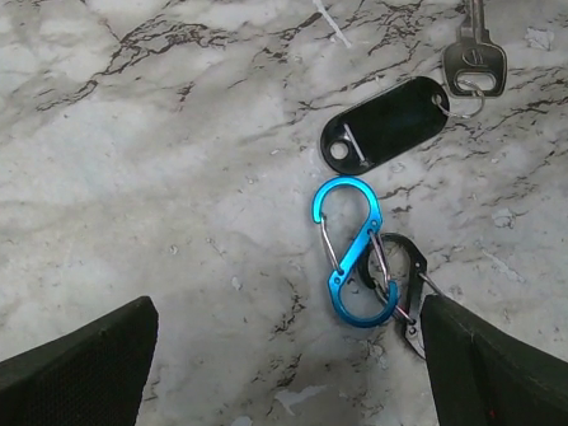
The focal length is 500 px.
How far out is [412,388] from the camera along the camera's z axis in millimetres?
171

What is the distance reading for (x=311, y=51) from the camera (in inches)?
6.99

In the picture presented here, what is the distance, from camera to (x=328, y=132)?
173mm

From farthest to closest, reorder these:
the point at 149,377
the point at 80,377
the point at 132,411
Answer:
the point at 149,377 → the point at 132,411 → the point at 80,377

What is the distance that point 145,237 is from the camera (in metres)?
0.170

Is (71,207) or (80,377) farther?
(71,207)

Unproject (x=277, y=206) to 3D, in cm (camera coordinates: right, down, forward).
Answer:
(-0.2, -0.2, 17.3)

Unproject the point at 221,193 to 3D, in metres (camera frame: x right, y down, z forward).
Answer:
(-0.021, -0.006, 0.172)

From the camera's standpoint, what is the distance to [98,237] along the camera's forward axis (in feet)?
0.554

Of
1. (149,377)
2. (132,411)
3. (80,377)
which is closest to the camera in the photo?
(80,377)

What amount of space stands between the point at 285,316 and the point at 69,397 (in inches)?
3.41

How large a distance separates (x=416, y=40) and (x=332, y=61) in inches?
1.25

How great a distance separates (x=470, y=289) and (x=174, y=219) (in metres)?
0.107

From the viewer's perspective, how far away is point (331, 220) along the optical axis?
174 millimetres

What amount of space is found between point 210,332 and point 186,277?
0.020 metres

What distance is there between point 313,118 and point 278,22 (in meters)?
0.036

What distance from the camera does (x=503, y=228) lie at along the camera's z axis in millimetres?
177

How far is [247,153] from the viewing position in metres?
0.174

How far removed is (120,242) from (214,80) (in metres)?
0.063

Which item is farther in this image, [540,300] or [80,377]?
[540,300]

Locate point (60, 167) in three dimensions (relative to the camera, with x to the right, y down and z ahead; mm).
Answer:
(-74, -15, 170)

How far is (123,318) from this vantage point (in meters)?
0.123
